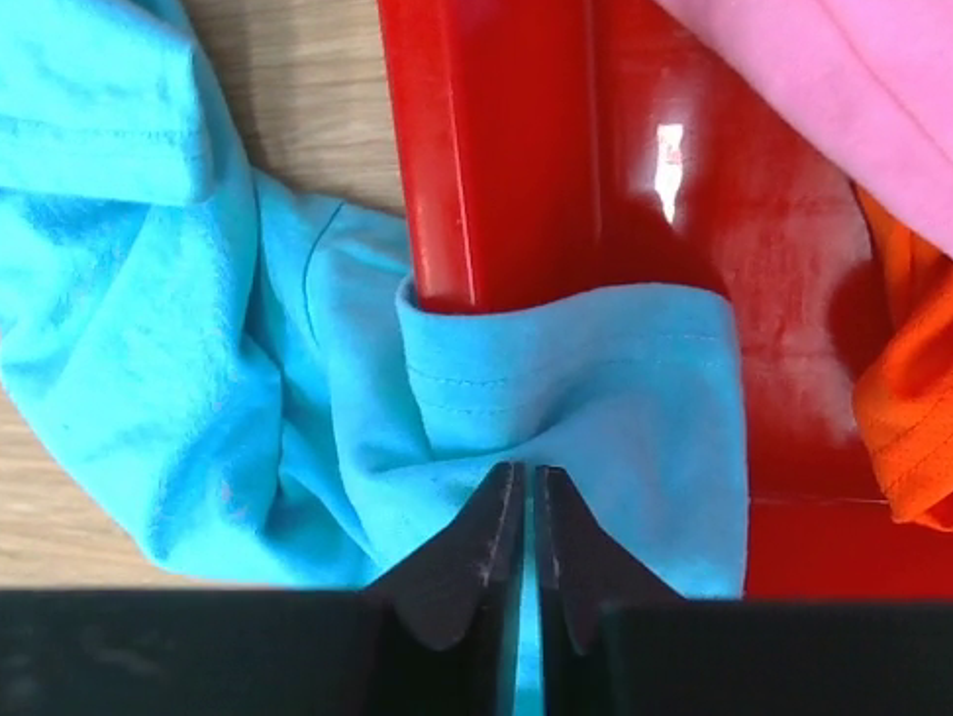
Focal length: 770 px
Operator: quick depth q: does the turquoise-blue t-shirt at [122, 289] need to go farther from the cam or closer to the cam to get to the red bin at [477, 112]?
A: closer
B: farther
Robot: A
Operator: Would the fingertips move past the pink t-shirt at [928, 93] with the gripper advancing 90 mm?
A: Yes
B: No
Robot: A
Operator: If the robot picked up the red bin at [477, 112], would it need to carry it left or right to reach the pink t-shirt at [928, 93]?
A: left
B: right
Robot: B
Operator: Is my hand over to the right of the turquoise-blue t-shirt at [122, 289]?
A: No
B: Yes
Robot: B
